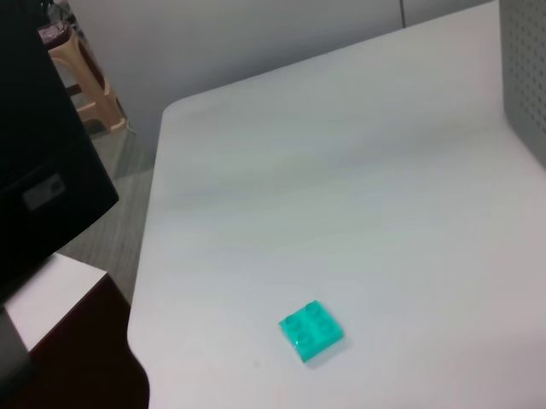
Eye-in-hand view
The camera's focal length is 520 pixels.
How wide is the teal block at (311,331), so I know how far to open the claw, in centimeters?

3.1 centimeters

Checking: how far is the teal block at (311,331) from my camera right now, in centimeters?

33.0 centimeters

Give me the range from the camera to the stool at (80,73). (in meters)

2.307 meters

